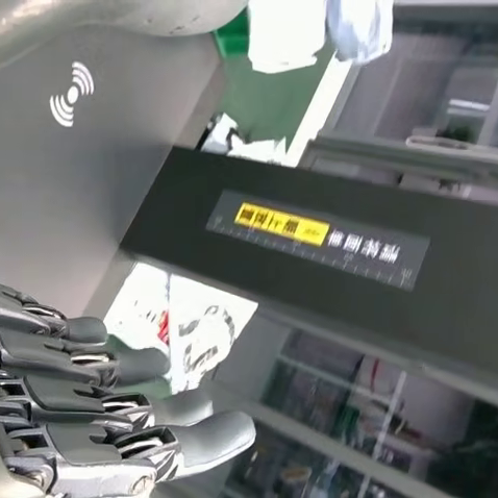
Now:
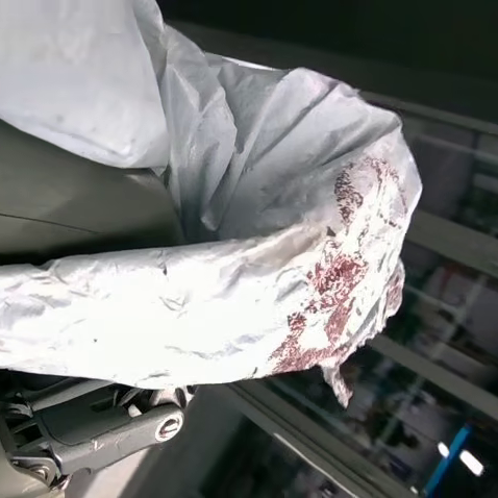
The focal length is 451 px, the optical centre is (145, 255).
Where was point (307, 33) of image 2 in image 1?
[260, 289]
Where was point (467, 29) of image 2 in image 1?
[362, 303]
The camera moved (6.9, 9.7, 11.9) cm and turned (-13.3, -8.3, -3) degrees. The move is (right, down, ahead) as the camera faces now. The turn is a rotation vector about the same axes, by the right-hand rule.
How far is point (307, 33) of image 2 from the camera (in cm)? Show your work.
Match in image 1: (260, 289)
Lens distortion: small
Corrected for the turn = (260, 289) rotated by (13.3, 8.3, 3) degrees = (335, 191)
Shift in y = 191 − 33 = 158 px
Pixels from centre = 191 − 255 = -64 px
Depth = (focal length × move down − pixels from centre × move ahead) ÷ shift = (451 × 9.7 − (-64) × 11.9) ÷ 158 = (4374.7 − (-761.6)) ÷ 158 = 5136.3 ÷ 158 = 32.5 cm
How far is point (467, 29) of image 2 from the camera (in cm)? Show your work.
Match in image 1: (362, 303)
Lens distortion: small
Corrected for the turn = (362, 303) rotated by (13.3, 8.3, 3) degrees = (449, 211)
Shift in y = 211 − 29 = 182 px
Pixels from centre = 211 − 255 = -44 px
Depth = (focal length × move down − pixels from centre × move ahead) ÷ shift = (451 × 9.7 − (-44) × 11.9) ÷ 182 = (4374.7 − (-523.6)) ÷ 182 = 4898.3 ÷ 182 = 26.9 cm
